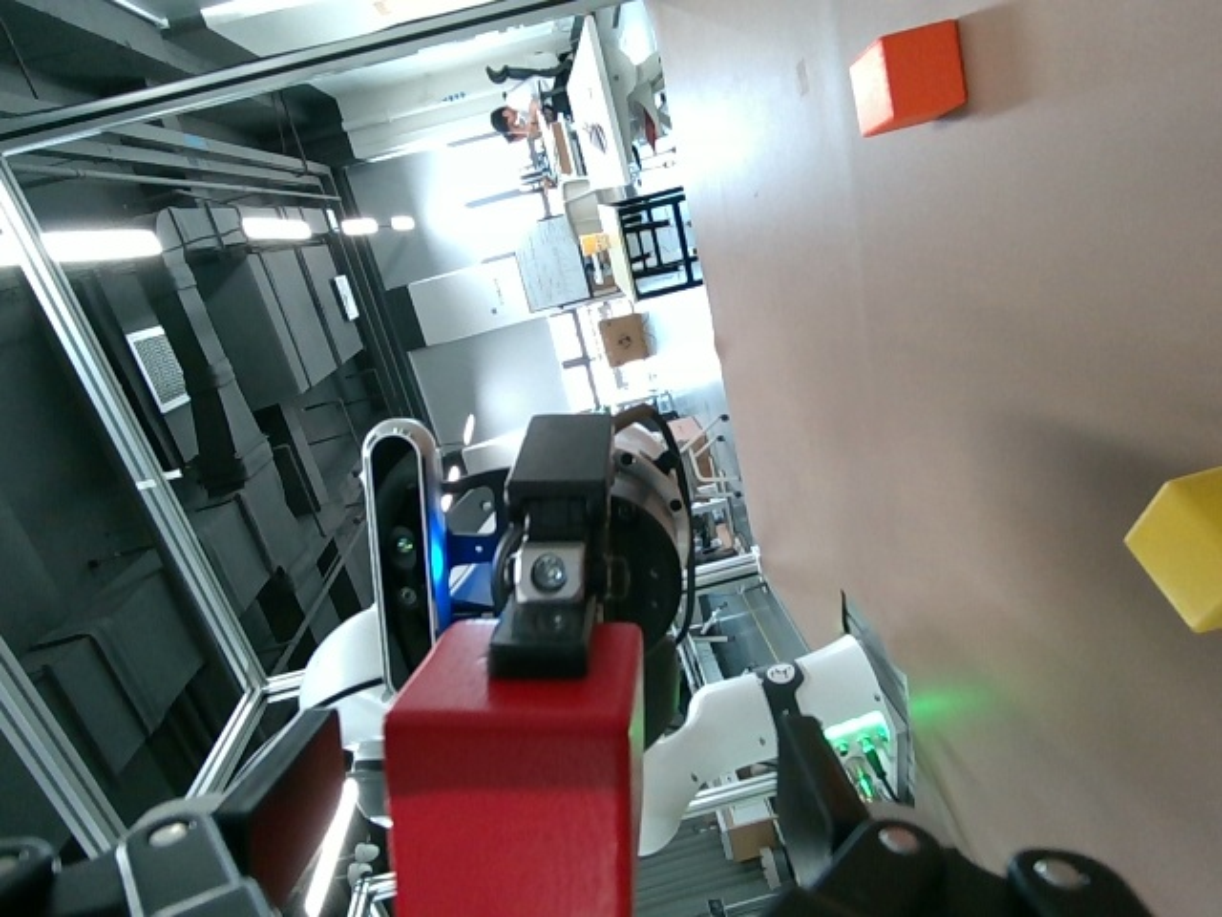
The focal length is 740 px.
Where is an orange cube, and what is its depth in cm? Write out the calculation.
Position in the image: (907, 79)
Edge pixels: (854, 92), (963, 64)
Size in the image = √((963 - 854)² + (92 - 64)²) = 113 px
True size ≈ 6.6 cm
Depth = focal length × true size / size in the image = 740 × 6.6 / 113 = 43.2 cm
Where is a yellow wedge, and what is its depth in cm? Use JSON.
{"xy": [1182, 545], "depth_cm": 29.9}
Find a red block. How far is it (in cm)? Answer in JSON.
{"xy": [518, 784], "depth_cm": 16.4}
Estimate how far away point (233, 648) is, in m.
1.550
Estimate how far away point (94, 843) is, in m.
1.108
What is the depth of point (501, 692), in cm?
17.3
